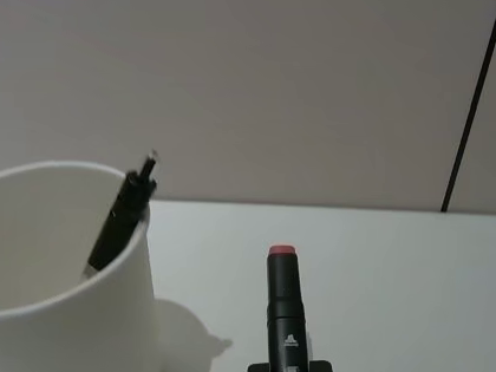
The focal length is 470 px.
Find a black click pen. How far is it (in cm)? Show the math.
Position in the image: (137, 187)
Edges: (109, 210), (137, 223)
Size in pixels = sqrt((137 - 109)**2 + (223 - 210)**2) = 31 px
Physical size ~ 1.1 cm
Distance from the camera = focal length * physical size / size in pixels = 470 * 1.1 / 31 = 16.7 cm
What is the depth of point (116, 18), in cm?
27.4
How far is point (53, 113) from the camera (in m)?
0.322
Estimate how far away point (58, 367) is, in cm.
16.2
